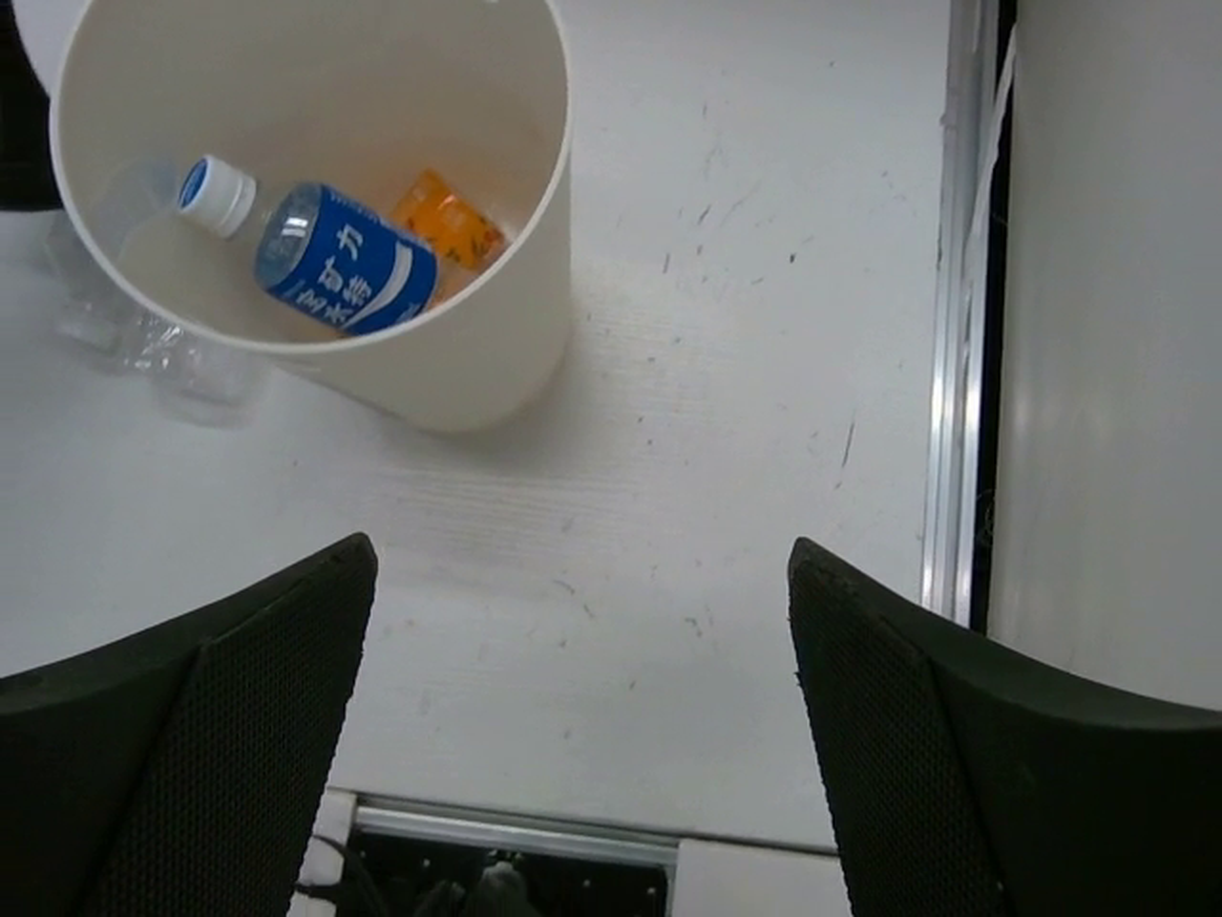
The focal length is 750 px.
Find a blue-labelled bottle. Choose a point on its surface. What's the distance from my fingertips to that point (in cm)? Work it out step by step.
Where the fingertips would meet: at (579, 553), depth ~ 14.9 cm
Blue-labelled bottle: at (329, 256), depth ~ 35.0 cm
Forward = object depth - fingertip depth = 35.0 - 14.9 = 20.1 cm
Right of the fingertips ~ -12.6 cm
Down from the fingertips ~ -11.7 cm
Straight-line distance = sqrt(forward**2 + right**2 + down**2) = sqrt(20.1**2 + (-12.6)**2 + (-11.7)**2) = 26.5 cm
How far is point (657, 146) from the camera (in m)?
0.528
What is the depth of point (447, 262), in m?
0.450
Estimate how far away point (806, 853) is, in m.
0.465
